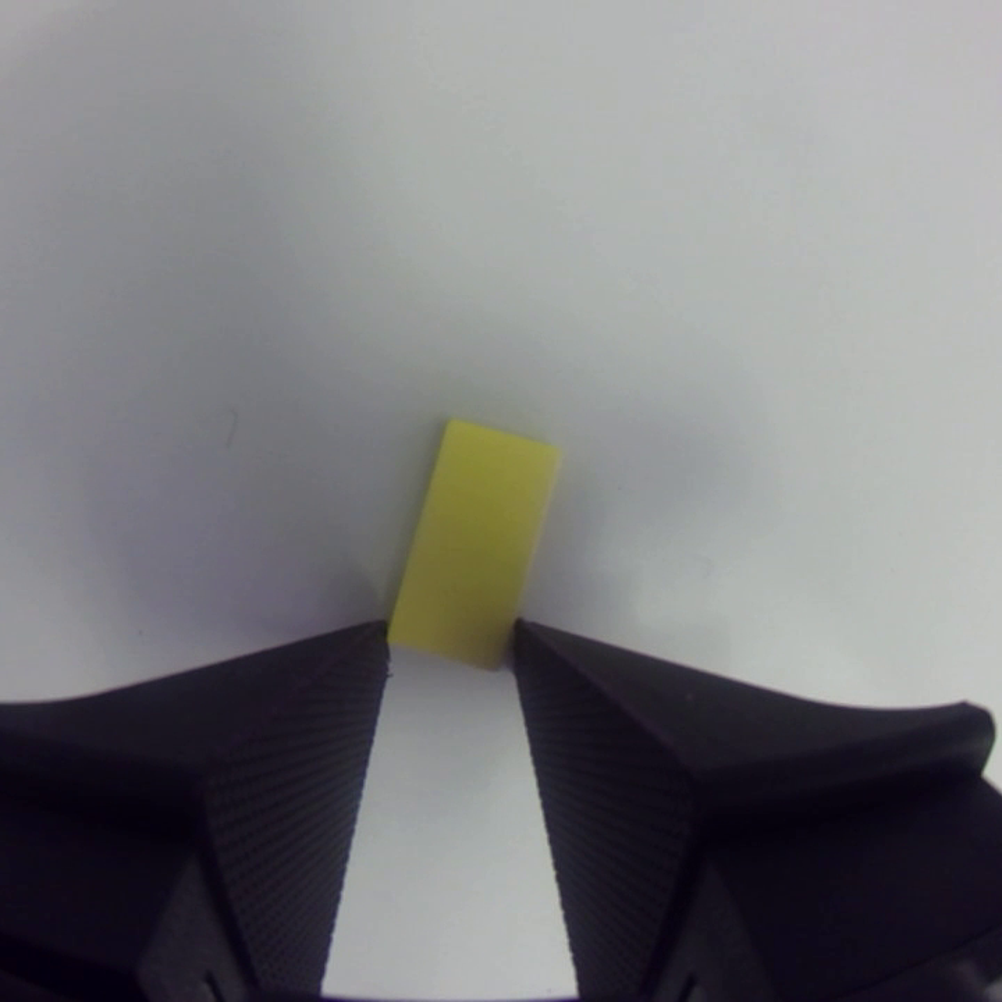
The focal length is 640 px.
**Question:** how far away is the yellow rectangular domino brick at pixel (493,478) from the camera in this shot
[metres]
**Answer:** 0.117 metres.

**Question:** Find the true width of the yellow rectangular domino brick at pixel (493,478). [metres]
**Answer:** 0.022 metres.

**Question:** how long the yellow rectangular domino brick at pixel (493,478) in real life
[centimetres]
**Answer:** 4.4 centimetres.

